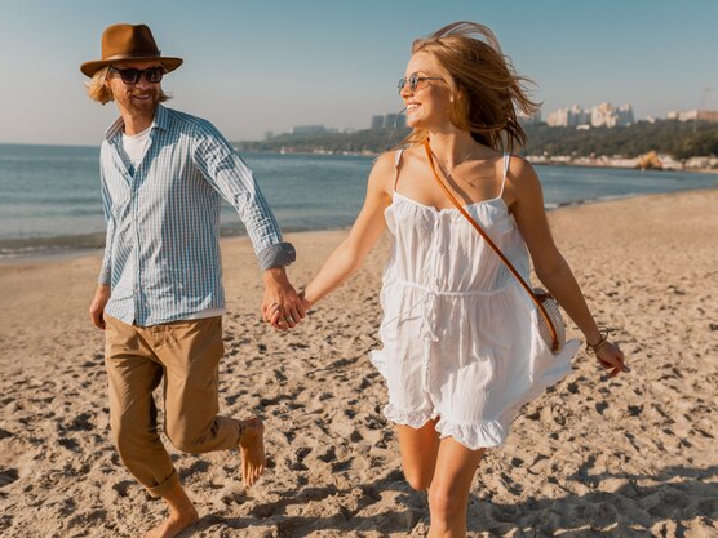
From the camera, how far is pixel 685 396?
505 cm

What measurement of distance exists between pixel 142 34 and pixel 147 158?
513 mm

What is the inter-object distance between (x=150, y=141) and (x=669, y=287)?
853 centimetres

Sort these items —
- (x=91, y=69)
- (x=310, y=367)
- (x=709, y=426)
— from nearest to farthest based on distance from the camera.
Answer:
1. (x=91, y=69)
2. (x=709, y=426)
3. (x=310, y=367)

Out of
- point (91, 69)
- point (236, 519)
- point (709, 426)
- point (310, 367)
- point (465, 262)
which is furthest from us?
point (310, 367)

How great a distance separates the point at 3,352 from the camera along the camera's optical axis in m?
7.29

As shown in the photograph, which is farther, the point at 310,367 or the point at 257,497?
the point at 310,367

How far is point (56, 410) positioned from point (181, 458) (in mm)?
1503

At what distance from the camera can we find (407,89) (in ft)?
7.76

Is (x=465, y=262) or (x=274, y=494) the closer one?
(x=465, y=262)

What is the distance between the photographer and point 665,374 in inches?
218

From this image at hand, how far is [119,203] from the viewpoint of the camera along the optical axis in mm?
2770

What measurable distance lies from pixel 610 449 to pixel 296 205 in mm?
29536

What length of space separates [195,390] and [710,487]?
283 cm

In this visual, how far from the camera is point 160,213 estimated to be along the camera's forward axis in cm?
269

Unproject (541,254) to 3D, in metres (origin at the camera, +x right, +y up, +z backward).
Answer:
(0.64, 0.05, -2.37)

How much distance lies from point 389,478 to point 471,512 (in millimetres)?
531

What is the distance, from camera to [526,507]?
3.45 m

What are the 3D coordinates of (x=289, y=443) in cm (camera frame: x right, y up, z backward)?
(-44, -111, -425)

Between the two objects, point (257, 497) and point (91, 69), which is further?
point (257, 497)

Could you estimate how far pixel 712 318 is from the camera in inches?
293

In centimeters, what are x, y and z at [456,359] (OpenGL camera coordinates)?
(35, -32, -240)

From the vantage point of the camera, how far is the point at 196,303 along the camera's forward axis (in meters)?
2.72
